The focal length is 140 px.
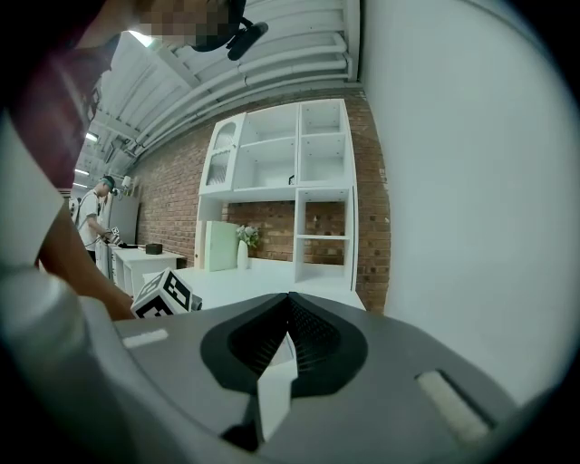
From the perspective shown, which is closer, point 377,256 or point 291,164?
point 377,256

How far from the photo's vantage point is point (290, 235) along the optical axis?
1007mm

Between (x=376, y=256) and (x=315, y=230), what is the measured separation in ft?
1.529

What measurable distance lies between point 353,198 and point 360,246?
409 millimetres

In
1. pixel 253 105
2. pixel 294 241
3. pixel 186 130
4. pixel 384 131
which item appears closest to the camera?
pixel 294 241

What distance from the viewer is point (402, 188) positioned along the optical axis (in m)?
0.654

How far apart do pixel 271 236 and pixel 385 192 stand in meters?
0.914

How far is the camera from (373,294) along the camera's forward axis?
2.700ft

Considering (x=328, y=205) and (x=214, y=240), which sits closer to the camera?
(x=214, y=240)

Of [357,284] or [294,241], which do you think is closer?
[294,241]

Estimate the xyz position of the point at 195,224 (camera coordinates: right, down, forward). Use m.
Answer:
(-0.989, -0.054, 1.260)

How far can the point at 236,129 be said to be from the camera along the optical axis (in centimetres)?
82.8

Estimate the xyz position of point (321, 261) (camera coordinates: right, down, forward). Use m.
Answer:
(0.218, 0.226, 0.939)

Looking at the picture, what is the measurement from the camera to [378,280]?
0.825m

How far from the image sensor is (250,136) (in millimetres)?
932

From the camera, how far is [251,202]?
3.629 feet

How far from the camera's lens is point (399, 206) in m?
0.712

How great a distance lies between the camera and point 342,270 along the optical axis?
818 mm

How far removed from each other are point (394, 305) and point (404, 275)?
0.218 meters

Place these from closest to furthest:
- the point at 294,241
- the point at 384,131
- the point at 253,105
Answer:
the point at 294,241
the point at 384,131
the point at 253,105

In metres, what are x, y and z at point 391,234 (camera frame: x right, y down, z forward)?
(0.695, 0.033, 0.811)

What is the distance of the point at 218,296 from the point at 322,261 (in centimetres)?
68.9

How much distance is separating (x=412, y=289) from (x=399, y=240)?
30.8 centimetres
